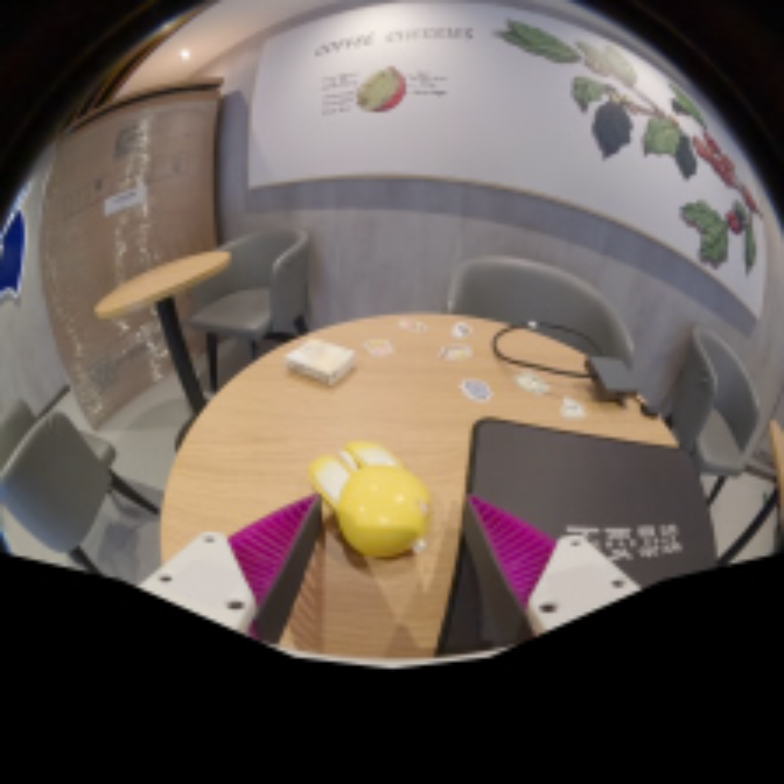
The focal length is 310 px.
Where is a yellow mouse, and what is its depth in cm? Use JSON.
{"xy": [383, 509], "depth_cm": 16.4}
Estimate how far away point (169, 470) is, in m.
1.137
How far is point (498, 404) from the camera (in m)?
0.301
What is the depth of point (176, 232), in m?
1.278
